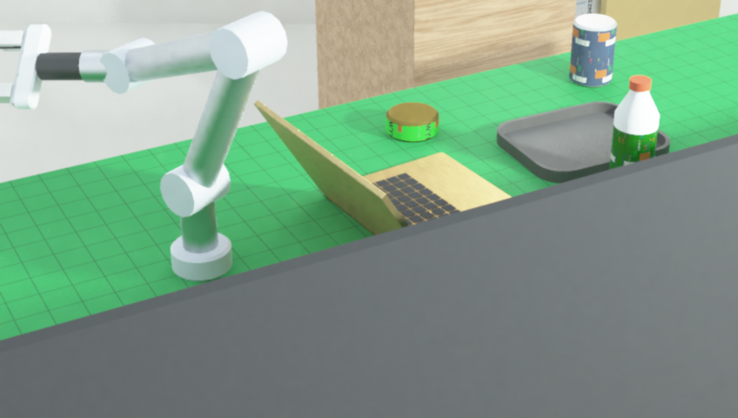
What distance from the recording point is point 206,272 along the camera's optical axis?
167.4 cm

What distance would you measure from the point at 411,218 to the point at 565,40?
5.158 feet

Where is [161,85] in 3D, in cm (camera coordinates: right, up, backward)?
(-66.2, 39.3, -407.8)

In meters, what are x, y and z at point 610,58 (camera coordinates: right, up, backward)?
(0.414, 0.257, -2.191)

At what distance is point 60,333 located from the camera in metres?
1.22

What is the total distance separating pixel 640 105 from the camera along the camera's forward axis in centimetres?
180.4

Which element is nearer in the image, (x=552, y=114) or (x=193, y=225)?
(x=193, y=225)

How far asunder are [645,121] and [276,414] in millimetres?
733

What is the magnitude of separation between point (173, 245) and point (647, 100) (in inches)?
27.22

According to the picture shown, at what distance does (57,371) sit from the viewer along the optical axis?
122.7 centimetres

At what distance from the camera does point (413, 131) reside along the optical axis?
2.02 metres

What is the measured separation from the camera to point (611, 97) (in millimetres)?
2173

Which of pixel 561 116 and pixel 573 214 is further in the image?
pixel 561 116

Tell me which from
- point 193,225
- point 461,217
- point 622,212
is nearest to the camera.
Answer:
point 461,217

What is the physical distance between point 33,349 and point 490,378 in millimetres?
565

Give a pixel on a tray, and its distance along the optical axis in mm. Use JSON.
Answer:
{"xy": [566, 141], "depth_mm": 2024}

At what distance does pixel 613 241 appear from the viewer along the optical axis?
1.52 m

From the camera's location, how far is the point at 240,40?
1.44 metres
